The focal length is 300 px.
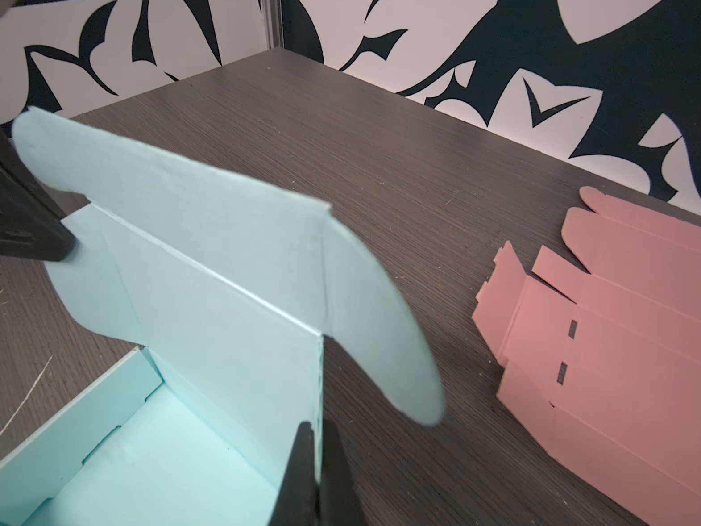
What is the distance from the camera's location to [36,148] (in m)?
0.121

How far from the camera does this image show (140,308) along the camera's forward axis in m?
0.158

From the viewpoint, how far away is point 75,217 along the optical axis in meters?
0.136

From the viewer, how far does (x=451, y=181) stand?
1.303 ft

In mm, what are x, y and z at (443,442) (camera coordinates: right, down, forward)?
(62, 114, 212)

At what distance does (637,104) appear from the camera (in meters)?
0.408

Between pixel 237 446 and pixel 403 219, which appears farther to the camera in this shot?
pixel 403 219

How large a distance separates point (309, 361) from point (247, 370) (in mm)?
44

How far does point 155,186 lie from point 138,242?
0.046 m

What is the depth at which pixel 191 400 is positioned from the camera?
0.614 ft

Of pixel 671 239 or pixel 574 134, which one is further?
pixel 574 134

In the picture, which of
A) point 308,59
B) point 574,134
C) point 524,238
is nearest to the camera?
point 524,238

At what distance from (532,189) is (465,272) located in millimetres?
172

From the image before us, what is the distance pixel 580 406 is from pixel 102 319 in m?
0.331

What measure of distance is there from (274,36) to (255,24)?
4.5 cm

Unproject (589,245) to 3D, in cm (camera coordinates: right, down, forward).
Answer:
(23.8, -1.7, 33.3)

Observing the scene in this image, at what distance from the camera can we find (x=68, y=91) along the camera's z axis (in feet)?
1.582

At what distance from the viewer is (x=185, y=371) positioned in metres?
0.166

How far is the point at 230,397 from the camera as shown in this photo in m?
0.144

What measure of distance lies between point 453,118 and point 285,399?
0.512 m

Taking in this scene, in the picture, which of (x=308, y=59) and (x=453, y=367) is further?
(x=308, y=59)

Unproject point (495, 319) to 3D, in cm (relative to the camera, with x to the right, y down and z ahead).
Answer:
(11.1, 4.2, 24.9)

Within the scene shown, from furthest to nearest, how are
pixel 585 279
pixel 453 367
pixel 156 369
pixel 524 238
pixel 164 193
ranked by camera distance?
pixel 524 238 > pixel 585 279 > pixel 453 367 > pixel 156 369 > pixel 164 193
